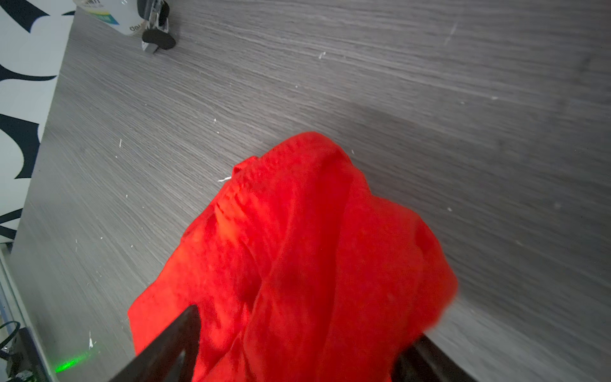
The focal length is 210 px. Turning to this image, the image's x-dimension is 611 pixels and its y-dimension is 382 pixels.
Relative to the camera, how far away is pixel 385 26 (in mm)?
146

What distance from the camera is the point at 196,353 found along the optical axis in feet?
0.289

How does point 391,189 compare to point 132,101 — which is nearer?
point 391,189

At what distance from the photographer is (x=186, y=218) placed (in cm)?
21.6

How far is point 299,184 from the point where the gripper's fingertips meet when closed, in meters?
0.054

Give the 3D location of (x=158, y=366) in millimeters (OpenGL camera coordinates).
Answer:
(-39, -47, -62)

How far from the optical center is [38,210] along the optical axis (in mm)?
375

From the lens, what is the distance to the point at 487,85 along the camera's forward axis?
120mm

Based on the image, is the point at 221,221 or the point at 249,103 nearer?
the point at 221,221

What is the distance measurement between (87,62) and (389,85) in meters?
0.442

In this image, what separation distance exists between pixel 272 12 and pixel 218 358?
0.239 m

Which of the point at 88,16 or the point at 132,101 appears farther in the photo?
the point at 88,16

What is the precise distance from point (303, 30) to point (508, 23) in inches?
5.04

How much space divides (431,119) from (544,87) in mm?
50

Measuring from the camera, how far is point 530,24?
11.5cm

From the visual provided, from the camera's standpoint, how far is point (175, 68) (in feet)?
0.784

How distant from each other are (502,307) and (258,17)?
26.2 cm

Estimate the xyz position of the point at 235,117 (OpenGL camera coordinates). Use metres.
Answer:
(-0.052, 0.064, -0.198)

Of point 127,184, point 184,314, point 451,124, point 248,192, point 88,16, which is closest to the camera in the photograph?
point 184,314

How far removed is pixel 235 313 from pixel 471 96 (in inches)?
6.74

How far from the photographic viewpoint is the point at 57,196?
34.7cm

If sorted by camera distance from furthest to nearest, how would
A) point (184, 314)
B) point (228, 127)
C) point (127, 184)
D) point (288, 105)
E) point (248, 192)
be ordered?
1. point (127, 184)
2. point (228, 127)
3. point (288, 105)
4. point (248, 192)
5. point (184, 314)

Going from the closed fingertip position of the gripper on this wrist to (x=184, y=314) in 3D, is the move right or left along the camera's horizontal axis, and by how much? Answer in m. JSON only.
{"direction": "left", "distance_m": 0.040}

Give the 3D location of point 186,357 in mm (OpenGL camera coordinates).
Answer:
(-39, -56, -78)

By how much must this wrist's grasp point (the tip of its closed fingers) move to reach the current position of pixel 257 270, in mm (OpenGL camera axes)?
(-16, 15, -11)

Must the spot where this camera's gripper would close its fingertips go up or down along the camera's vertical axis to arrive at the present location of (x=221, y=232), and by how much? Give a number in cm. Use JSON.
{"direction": "up", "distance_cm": 3.0}

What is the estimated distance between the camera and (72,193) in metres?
0.325
